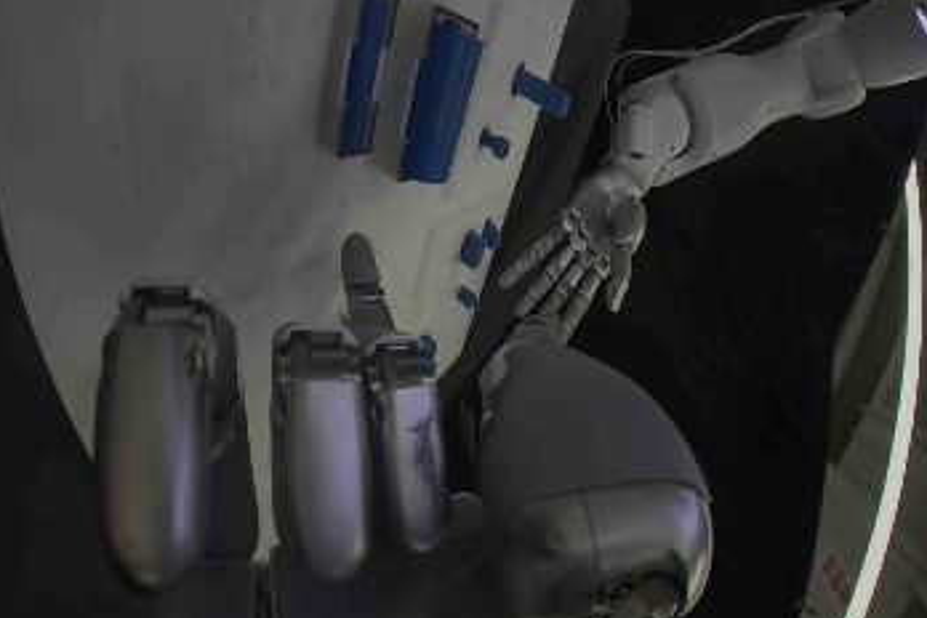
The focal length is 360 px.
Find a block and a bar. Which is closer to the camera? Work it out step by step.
Block: pixel (443, 94), depth ≈ 16.0 cm
Bar: pixel (363, 67), depth ≈ 13.2 cm
Comparison: 13.2 < 16.0
Closer: bar
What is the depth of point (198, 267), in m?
0.117
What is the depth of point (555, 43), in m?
0.323
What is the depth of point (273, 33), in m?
0.105
